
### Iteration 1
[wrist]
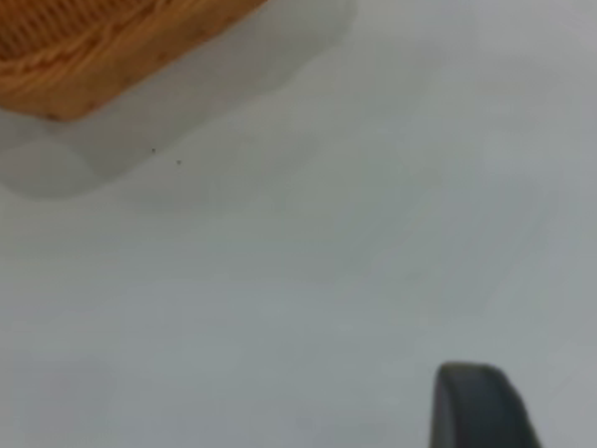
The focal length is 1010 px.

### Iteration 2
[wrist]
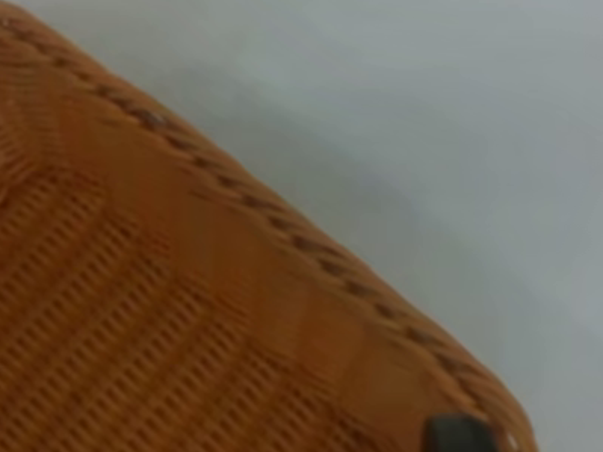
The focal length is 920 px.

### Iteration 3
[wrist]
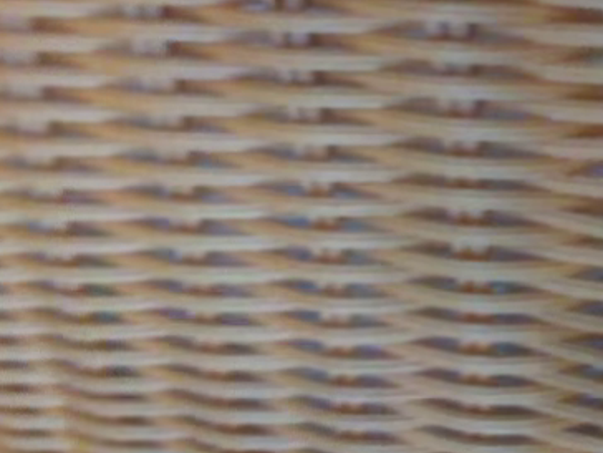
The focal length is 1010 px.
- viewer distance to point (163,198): 0.176 m
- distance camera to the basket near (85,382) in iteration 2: 0.385 m
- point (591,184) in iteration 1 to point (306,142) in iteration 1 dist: 0.129 m
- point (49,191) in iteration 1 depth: 0.444 m
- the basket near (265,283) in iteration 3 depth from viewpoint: 0.174 m
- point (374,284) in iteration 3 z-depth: 0.166 m
